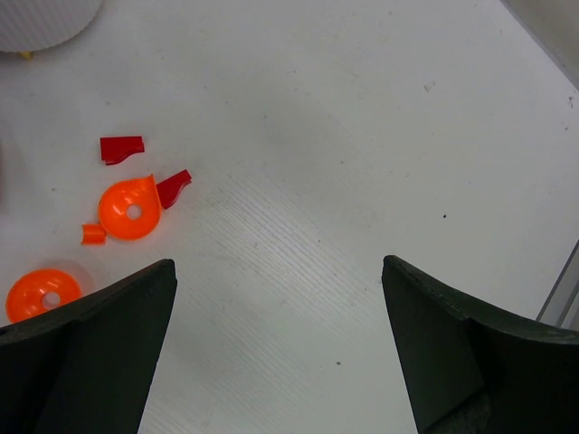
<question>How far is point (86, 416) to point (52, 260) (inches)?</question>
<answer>Straight line: 9.3in.</answer>
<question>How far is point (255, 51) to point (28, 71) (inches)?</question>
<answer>Straight line: 7.6in.</answer>
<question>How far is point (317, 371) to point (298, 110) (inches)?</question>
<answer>Straight line: 9.7in.</answer>
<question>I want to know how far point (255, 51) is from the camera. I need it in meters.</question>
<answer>Its depth is about 0.348m.</answer>
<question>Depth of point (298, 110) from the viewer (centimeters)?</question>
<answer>It's 35.2cm away.</answer>
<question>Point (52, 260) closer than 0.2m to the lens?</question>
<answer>No.</answer>
